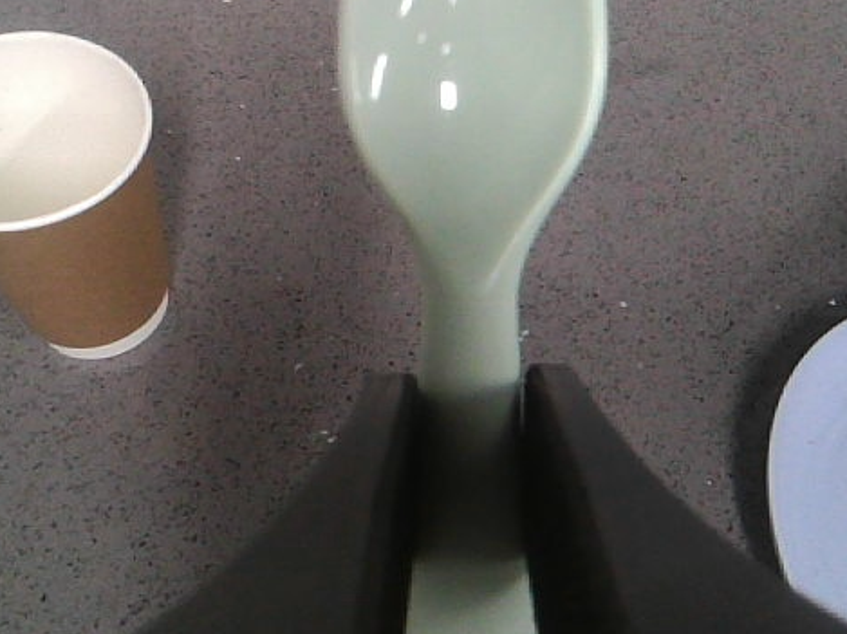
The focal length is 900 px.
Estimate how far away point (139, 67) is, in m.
0.50
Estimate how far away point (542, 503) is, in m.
0.10
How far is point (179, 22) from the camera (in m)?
0.53
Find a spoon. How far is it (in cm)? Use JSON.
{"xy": [472, 47], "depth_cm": 13.3}
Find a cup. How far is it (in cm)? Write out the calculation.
Location: (44, 190)
Edge pixels: (15, 32), (54, 350)
Apparent size = sqrt((54 - 15)^2 + (350 - 32)^2) = 320 px
Physical size: about 13.5 cm
Distance = focal length * physical size / apparent size = 900 * 13.5 / 320 = 38.0 cm
